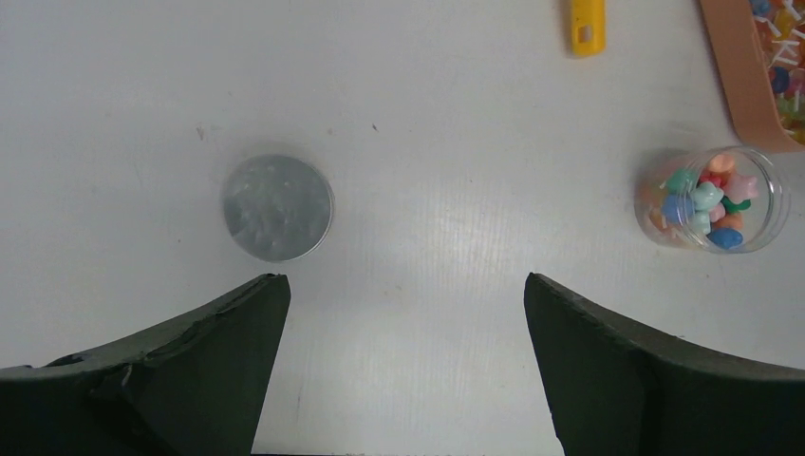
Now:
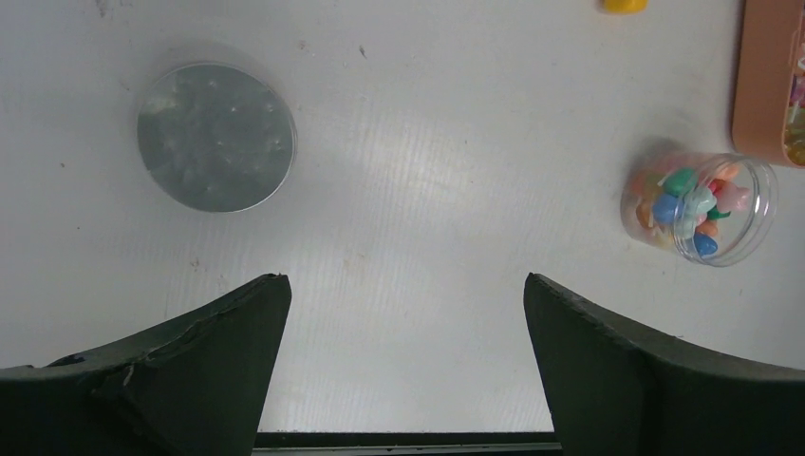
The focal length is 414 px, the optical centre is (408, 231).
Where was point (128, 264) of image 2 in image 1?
hidden
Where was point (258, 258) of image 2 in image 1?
[314, 296]
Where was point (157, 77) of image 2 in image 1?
[235, 170]
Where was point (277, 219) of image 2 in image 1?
[326, 263]
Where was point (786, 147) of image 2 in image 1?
[790, 132]
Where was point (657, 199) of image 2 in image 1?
[664, 202]
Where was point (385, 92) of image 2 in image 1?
[397, 153]
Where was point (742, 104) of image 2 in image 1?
[735, 104]
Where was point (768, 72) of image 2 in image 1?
[745, 71]
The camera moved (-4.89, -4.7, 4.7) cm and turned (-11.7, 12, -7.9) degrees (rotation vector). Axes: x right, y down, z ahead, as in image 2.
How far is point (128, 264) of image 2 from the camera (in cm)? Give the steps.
Match in image 1: hidden, so can't triangulate
Depth by eye ≈ 24.4 cm
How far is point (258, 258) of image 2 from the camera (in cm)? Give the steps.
Match in image 1: (314, 296)
Lens distortion: small
Without the rotation = (314, 296) rotated by (11.7, -12, 7.9) degrees = (215, 192)
Shift in y = 192 - 258 = -66 px
Pixels from centre = 192 - 231 = -39 px
Depth = (focal length * move down - pixels from centre * move ahead) / shift = (414 * (-4.7) - (-39) * 4.7) / (-66) = (-1945.8 - (-183.3)) / (-66) = -1762.5 / (-66) = 26.7 cm
